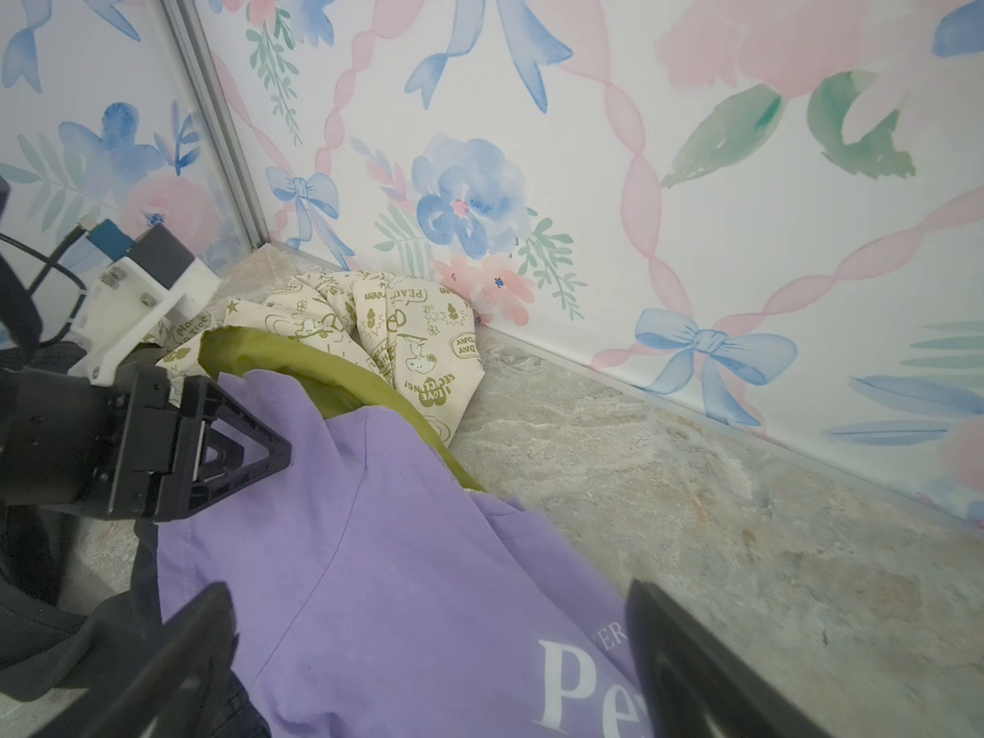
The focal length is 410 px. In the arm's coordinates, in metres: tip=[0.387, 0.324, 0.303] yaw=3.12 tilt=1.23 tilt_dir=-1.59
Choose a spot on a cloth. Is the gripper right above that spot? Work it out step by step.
Cloth: pixel (395, 324)
Spot straight below the gripper: (433, 730)
Gap right in the image ≈ -0.040 m
Gap up in the image ≈ 0.340 m
Image right, in the arm's axes = (cos(yaw), sin(yaw)) = (cos(3.12), sin(3.12)) = (-1.000, 0.022)
Image up, in the arm's axes = (-sin(yaw), cos(yaw)) = (-0.022, -1.000)
Move = gap right · image right + gap up · image up = -0.040 · (-1.000, 0.022) + 0.340 · (-0.022, -1.000) = (0.033, -0.341) m
New position = tip + move = (0.387, 0.324) + (0.033, -0.341) = (0.420, -0.017) m
Length of the move = √(0.033² + (-0.341)²) = 0.343 m
Lined up (within 0.02 m)? 0.343 ≥ 0.02, so no
